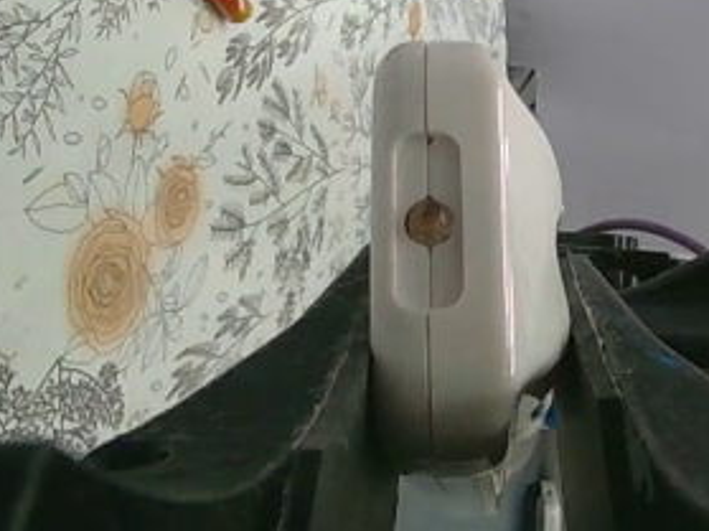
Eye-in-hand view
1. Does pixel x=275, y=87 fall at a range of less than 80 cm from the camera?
yes
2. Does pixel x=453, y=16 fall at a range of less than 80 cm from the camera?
yes
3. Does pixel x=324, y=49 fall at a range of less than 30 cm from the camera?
no
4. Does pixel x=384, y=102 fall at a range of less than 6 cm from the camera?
no
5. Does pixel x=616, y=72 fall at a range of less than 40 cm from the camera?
no
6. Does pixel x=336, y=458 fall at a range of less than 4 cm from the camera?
no
